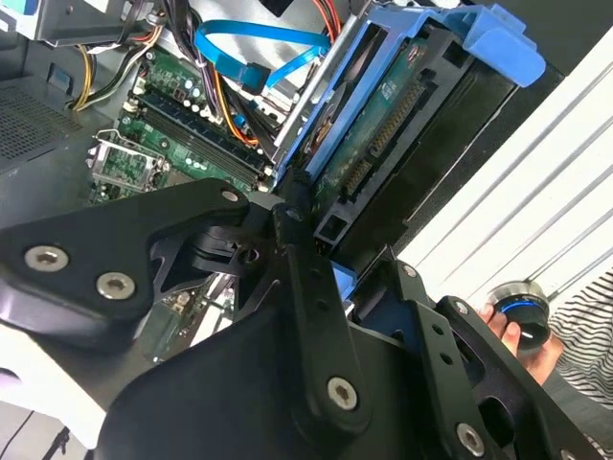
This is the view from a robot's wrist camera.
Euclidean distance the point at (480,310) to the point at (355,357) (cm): 45.9
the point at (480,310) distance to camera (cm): 47.2
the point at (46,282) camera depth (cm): 6.1
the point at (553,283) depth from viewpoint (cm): 44.3
